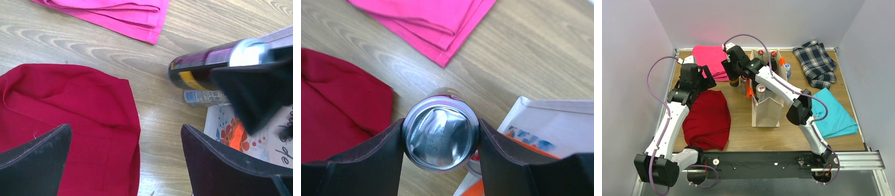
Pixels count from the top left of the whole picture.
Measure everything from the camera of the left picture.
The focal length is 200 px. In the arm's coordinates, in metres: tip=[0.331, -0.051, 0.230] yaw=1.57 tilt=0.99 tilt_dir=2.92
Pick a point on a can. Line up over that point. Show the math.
Can: pixel (203, 69)
Spot straight below the gripper: (93, 124)
Offset right in the picture ≈ 0.119 m
Offset up in the picture ≈ 0.068 m
Picture right, in the arm's axes = (cos(yaw), sin(yaw)) = (cos(1.57), sin(1.57)) = (0.001, 1.000)
Picture up, in the arm's axes = (-sin(yaw), cos(yaw)) = (-1.000, 0.001)
Move = offset right · picture right + offset up · picture up = 0.119 · (0.001, 1.000) + 0.068 · (-1.000, 0.001) = (-0.068, 0.119) m
Target = tip + move = (0.331, -0.051) + (-0.068, 0.119) = (0.263, 0.068) m
Length of the move = √((-0.068)² + 0.119²) = 0.137 m
Lined up before the move (within 0.02 m)? 0.137 ≥ 0.02, so no
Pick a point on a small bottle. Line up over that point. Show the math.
Small bottle: pixel (203, 97)
Spot straight below the gripper: (93, 124)
Offset right in the picture ≈ 0.180 m
Offset up in the picture ≈ 0.044 m
Picture right, in the arm's axes = (cos(yaw), sin(yaw)) = (cos(1.57), sin(1.57)) = (0.001, 1.000)
Picture up, in the arm's axes = (-sin(yaw), cos(yaw)) = (-1.000, 0.001)
Move = offset right · picture right + offset up · picture up = 0.180 · (0.001, 1.000) + 0.044 · (-1.000, 0.001) = (-0.044, 0.180) m
Target = tip + move = (0.331, -0.051) + (-0.044, 0.180) = (0.287, 0.129) m
Length of the move = √((-0.044)² + 0.180²) = 0.185 m
Lined up before the move (within 0.02 m)? 0.185 ≥ 0.02, so no
